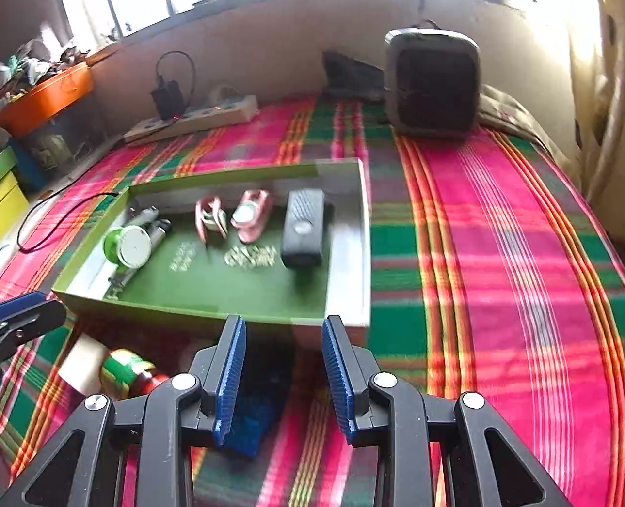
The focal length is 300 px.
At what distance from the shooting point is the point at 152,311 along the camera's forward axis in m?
0.16

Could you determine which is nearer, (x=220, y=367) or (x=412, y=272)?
(x=220, y=367)

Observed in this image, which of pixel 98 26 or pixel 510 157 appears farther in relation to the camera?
pixel 98 26

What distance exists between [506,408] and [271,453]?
0.430 ft

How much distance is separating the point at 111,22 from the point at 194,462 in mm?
787

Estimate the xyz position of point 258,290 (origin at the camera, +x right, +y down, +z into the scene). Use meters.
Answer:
(-0.037, 0.025, 0.202)

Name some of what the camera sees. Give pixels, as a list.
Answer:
- shallow green cardboard tray (205, 310)

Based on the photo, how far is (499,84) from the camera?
0.40m

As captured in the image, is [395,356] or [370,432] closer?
[370,432]

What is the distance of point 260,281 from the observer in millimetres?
206

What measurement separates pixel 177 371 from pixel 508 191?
0.32 m

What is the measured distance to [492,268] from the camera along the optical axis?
190 millimetres

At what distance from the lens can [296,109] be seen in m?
0.45

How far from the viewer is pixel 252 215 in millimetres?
225

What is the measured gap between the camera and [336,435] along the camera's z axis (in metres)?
0.13

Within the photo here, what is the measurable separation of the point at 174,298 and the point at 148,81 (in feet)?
1.76

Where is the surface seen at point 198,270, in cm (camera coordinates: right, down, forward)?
(-8.8, 1.4, 21.9)

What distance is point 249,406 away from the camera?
143 mm
